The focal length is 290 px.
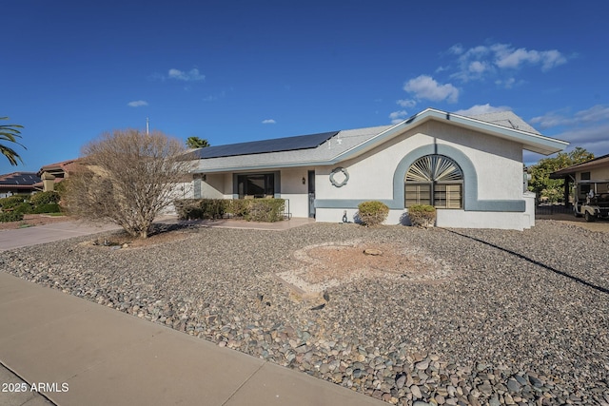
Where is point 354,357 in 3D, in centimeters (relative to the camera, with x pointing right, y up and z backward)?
(56, -172, -329)

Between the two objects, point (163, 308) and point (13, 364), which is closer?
point (13, 364)

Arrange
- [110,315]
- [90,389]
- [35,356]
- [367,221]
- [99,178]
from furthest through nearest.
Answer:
[367,221]
[99,178]
[110,315]
[35,356]
[90,389]

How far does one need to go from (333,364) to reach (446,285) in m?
3.14

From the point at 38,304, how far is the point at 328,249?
20.6 ft

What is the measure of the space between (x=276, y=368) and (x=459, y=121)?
11.5 metres

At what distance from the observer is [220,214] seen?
1664 centimetres

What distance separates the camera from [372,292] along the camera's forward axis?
16.5 feet

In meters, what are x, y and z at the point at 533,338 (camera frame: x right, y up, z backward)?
(2.75, -1.64, -3.54)

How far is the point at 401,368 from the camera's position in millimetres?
3066

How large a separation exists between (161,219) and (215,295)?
47.2ft

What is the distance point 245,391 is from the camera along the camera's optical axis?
2691 mm

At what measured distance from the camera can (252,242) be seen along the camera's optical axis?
31.7 feet

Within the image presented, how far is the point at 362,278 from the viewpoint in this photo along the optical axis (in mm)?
5809

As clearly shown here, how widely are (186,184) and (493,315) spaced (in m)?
10.7

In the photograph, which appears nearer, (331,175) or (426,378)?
(426,378)

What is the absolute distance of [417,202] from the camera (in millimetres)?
12812

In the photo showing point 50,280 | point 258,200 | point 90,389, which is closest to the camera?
point 90,389

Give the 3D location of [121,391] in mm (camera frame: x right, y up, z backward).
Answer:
(-1698, -1747, -2729)

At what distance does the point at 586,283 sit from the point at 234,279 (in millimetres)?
6535

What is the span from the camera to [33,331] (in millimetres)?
3938

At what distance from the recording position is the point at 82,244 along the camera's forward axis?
32.7ft

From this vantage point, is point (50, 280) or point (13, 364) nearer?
point (13, 364)
